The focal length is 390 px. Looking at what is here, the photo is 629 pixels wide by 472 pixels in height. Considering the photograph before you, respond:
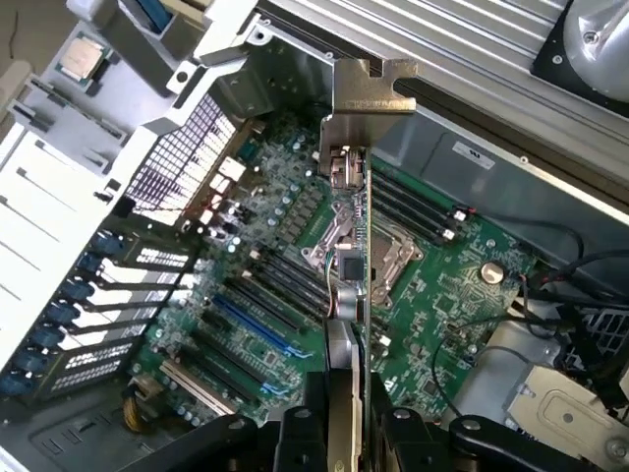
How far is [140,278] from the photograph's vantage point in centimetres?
33.1

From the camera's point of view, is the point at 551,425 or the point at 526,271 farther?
the point at 526,271

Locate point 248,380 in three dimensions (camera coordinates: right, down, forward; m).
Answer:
(-0.064, 0.137, 0.379)

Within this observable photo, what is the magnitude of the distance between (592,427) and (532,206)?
0.159 meters

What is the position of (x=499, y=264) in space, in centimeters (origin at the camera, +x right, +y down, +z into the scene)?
(17.4, 2.2, 35.9)

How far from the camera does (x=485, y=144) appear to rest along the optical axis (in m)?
0.231

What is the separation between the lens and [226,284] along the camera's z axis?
15.10 inches

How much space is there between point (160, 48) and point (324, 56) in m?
0.264

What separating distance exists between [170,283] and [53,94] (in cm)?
26.3

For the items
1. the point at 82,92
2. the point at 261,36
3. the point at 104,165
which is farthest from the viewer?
the point at 82,92

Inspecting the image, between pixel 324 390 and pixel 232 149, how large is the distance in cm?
31.2

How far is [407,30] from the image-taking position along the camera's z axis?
429mm

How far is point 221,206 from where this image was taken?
400 millimetres

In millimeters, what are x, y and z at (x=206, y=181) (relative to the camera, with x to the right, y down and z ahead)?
(-104, -57, 375)

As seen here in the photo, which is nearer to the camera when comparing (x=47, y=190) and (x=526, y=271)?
(x=526, y=271)

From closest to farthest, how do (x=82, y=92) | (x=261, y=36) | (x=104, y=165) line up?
(x=261, y=36)
(x=104, y=165)
(x=82, y=92)

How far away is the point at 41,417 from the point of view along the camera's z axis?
0.939 ft

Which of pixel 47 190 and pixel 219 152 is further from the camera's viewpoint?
pixel 47 190

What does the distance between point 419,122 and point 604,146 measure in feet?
0.844

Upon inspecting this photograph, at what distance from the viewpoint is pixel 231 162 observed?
0.377 m

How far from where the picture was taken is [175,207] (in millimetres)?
355

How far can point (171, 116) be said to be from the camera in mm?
274

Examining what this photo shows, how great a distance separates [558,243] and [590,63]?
0.197 m
